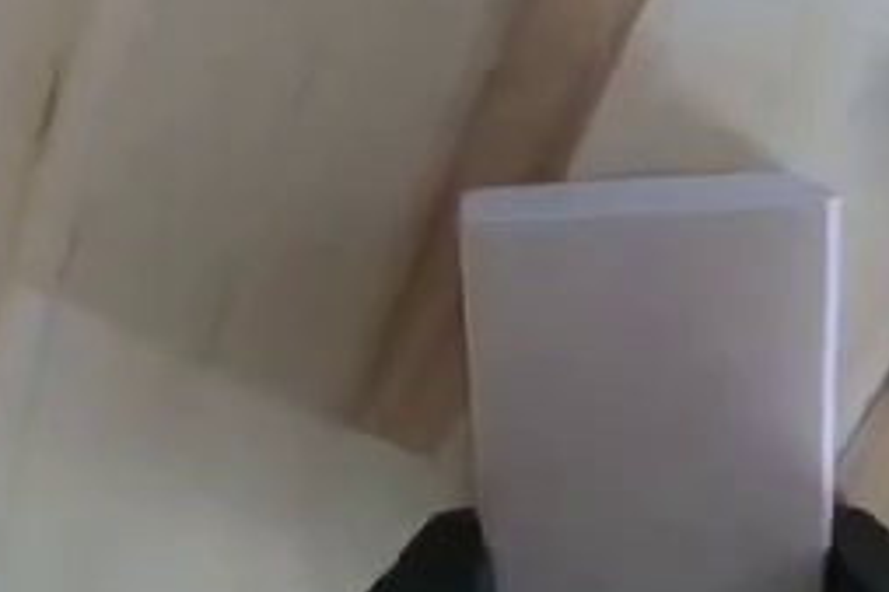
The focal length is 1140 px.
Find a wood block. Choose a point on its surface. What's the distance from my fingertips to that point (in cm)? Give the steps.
Where the fingertips would meet: pixel (642, 560), depth ≈ 10.9 cm
Wood block: pixel (645, 281), depth ≈ 9.1 cm
Ahead = object depth − fingertip depth = 9.1 − 10.9 = -1.8 cm
Right of the fingertips ≈ -0.2 cm
Down from the fingertips ≈ -2.5 cm
Distance = √(ahead² + right² + down²) = √((-1.8)² + (-0.2)² + (-2.5)²) = 3.1 cm
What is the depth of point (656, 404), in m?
0.09
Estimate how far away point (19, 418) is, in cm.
11.5
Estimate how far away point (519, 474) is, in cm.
9.5
